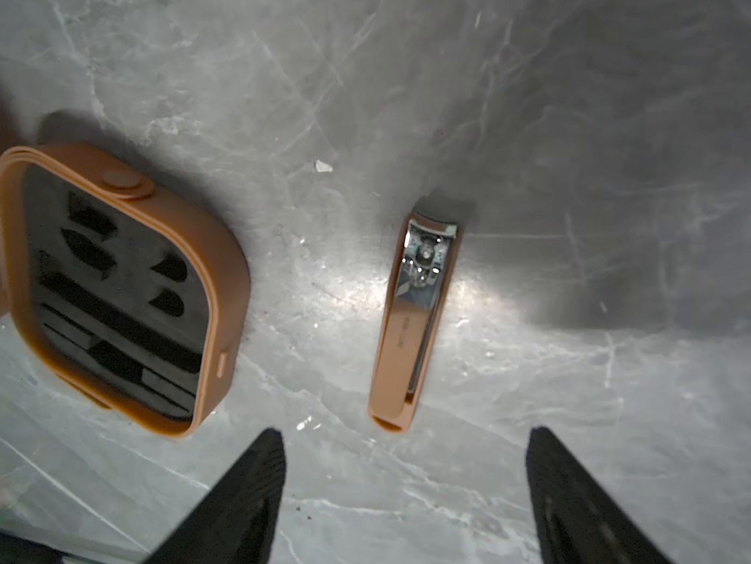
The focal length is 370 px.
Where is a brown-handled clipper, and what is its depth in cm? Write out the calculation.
Location: (420, 277)
Endpoints: (384, 317), (436, 330)
Size in the image = √((436 - 384)² + (330 - 317)²) = 54 px
Real size ≈ 1.9 cm
Depth = focal length × real size / size in the image = 370 × 1.9 / 54 = 13.0 cm
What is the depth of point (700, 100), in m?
0.092
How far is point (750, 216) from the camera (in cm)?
9.8
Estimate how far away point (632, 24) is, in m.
0.091
